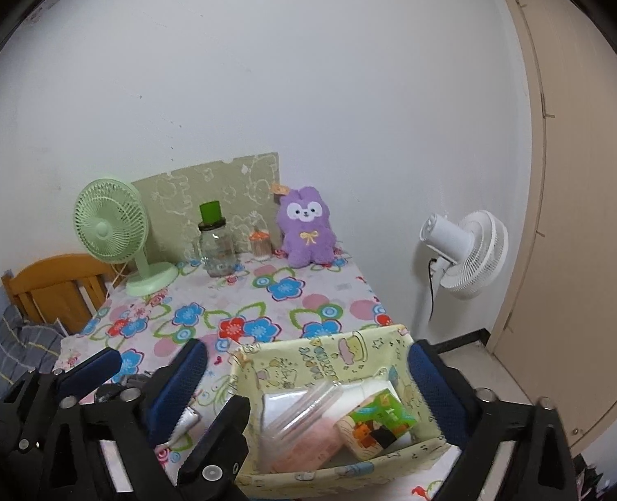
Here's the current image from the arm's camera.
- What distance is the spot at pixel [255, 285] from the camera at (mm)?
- 558 mm
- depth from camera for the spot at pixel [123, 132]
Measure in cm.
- 53.7 cm
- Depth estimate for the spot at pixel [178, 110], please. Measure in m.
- 0.554 m
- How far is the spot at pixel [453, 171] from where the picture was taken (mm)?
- 737 mm
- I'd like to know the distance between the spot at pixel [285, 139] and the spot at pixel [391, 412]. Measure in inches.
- 25.7 in
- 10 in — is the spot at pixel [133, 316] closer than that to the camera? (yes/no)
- no
